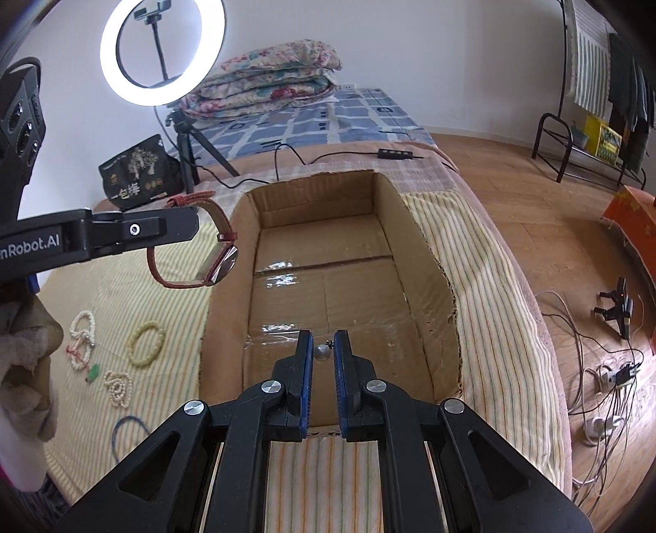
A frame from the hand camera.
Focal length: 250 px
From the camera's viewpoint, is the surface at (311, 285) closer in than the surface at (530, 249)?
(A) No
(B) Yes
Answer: (B)
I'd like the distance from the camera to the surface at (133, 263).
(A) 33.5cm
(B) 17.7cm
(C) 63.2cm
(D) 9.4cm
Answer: (A)
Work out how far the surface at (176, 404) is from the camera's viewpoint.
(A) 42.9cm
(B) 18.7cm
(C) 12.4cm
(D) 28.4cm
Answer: (B)
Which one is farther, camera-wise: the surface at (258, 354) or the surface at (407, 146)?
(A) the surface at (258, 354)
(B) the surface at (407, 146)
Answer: (B)
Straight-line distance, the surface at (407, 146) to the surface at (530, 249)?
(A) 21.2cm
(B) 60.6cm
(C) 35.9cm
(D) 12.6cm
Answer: (B)
